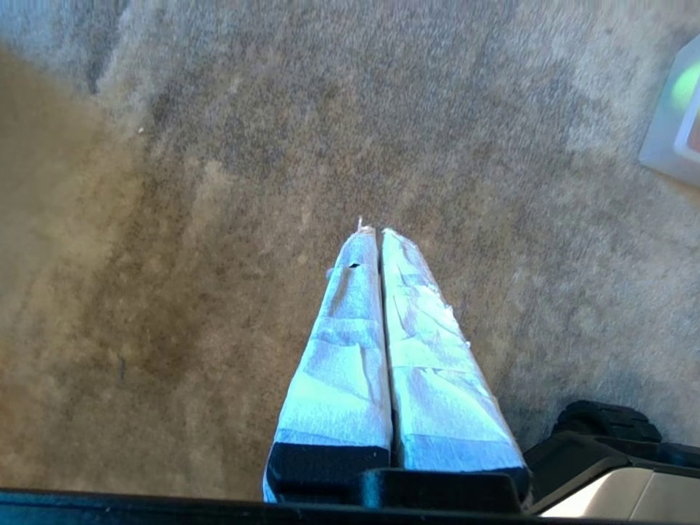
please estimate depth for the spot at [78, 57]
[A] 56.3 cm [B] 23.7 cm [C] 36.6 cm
[A]
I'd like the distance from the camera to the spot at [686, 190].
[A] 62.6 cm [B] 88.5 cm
[A]
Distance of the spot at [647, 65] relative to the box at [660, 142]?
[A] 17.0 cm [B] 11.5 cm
[B]
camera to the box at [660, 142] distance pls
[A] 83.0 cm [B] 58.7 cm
[B]
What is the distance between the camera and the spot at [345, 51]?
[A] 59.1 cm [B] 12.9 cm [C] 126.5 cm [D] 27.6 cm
[A]
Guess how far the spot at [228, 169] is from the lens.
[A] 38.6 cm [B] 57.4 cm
[B]
